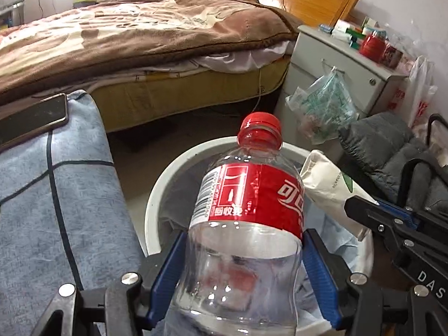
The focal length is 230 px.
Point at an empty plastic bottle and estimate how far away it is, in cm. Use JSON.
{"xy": [246, 238], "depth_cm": 9.6}
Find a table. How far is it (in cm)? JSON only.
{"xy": [60, 216], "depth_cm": 16.3}
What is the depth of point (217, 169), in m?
0.122
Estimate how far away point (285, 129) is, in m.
1.011
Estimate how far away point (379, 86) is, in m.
0.597
